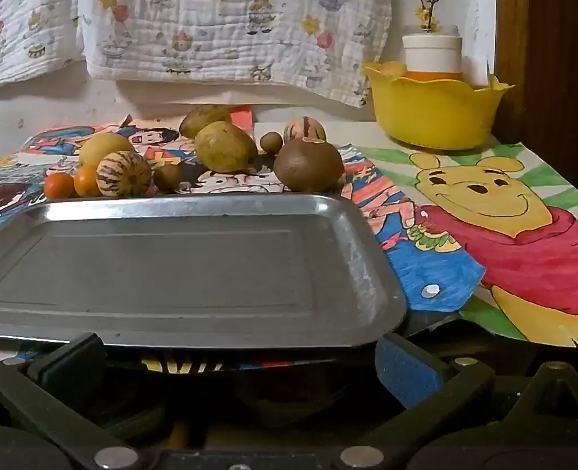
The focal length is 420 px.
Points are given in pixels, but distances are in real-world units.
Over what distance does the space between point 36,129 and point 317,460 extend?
756 mm

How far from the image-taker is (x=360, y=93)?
622mm

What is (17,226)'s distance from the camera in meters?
0.315

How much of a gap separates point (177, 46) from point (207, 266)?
42.8cm

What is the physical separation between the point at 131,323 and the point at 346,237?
160 mm

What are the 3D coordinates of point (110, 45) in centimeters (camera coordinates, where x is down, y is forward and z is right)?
(-27.4, 51.5, -24.9)

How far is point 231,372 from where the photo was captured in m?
0.194

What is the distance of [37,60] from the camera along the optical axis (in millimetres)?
536

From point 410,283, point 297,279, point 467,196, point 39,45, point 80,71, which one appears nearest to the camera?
point 410,283

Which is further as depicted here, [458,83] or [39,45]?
[39,45]

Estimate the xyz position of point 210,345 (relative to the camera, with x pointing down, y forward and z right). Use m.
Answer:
(0.051, 0.186, -0.035)

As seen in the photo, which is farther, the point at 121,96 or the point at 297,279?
the point at 121,96

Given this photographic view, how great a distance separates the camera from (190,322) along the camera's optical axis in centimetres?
22.8

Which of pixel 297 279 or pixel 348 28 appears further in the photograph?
pixel 348 28

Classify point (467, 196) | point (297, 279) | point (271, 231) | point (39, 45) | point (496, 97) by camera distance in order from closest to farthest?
point (297, 279) → point (271, 231) → point (467, 196) → point (496, 97) → point (39, 45)

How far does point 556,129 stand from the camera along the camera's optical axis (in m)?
0.525

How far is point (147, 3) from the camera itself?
0.521 meters

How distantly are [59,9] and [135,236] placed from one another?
467 millimetres

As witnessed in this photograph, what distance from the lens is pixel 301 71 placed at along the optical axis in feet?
1.952

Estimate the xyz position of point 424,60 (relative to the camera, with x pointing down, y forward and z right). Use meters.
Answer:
(-0.222, 0.488, 0.180)

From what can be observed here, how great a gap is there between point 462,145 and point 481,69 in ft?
0.417

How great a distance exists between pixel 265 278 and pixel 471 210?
221mm

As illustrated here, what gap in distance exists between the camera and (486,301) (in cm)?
24.6
